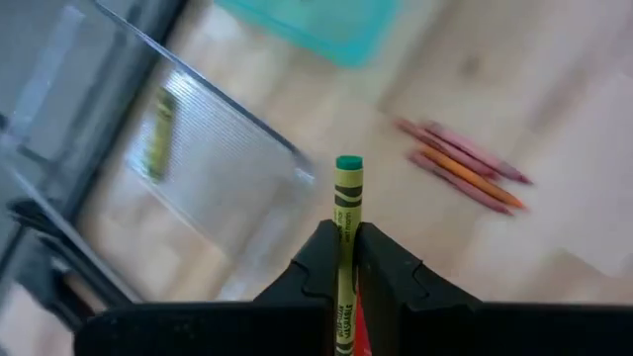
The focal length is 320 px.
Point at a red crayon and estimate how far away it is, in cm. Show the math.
Position in the image: (422, 162)
Edge pixels: (409, 153), (509, 215)
Span in the image = √((509 - 409)² + (215 - 153)²) = 118 px
Actual span ≈ 9.2 cm
Depth = focal length · actual span / span in the image = 320 · 9.2 / 118 = 24.9 cm
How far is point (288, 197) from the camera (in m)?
0.301
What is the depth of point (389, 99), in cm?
27.8
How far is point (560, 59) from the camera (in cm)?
24.2
